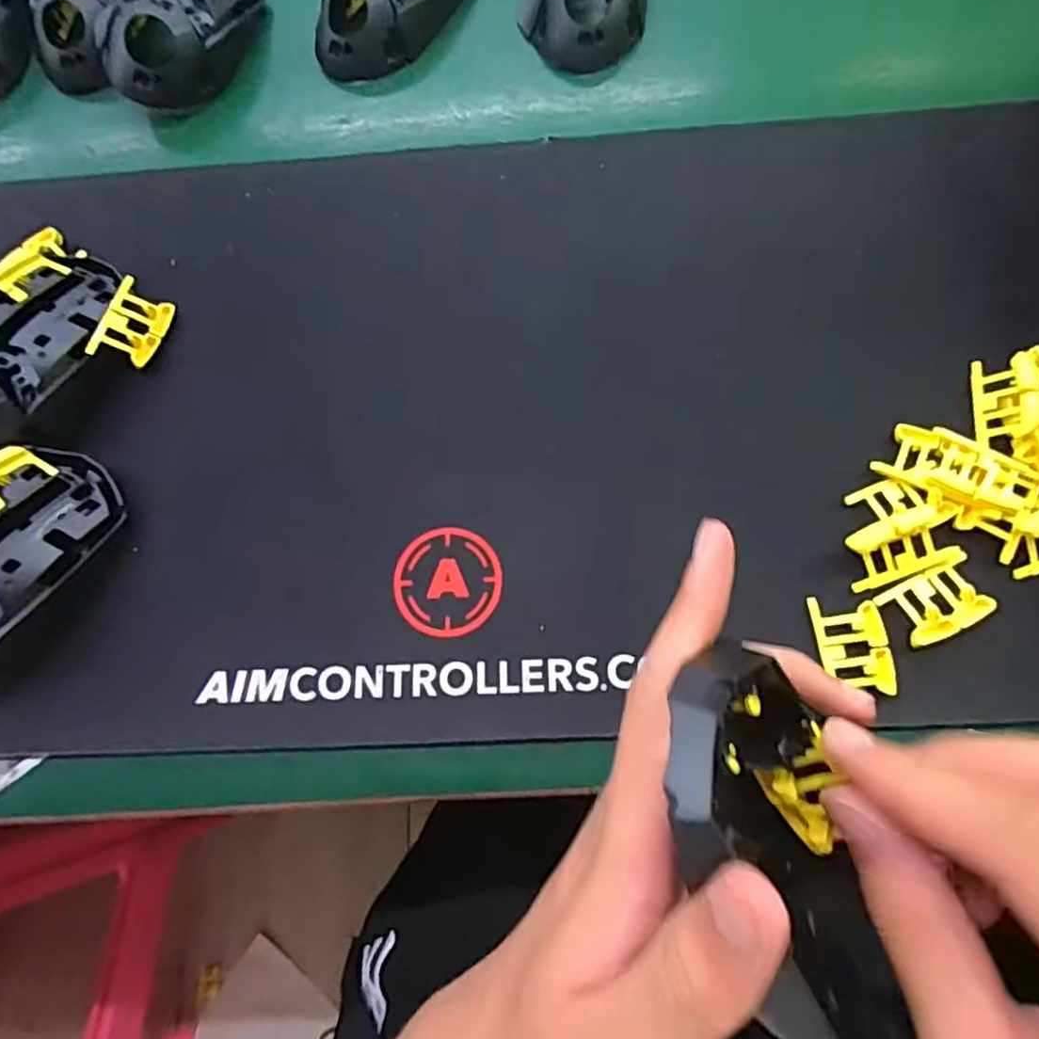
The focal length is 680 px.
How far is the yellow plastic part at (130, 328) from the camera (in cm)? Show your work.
Endpoints: (132, 276), (90, 356)
Actual size ≈ 4.5 cm
Size in the image = sqrt((132 - 90)^2 + (356 - 276)^2) = 90 px
Distance = focal length * actual size / size in the image = 680 * 4.5 / 90 = 34.0 cm
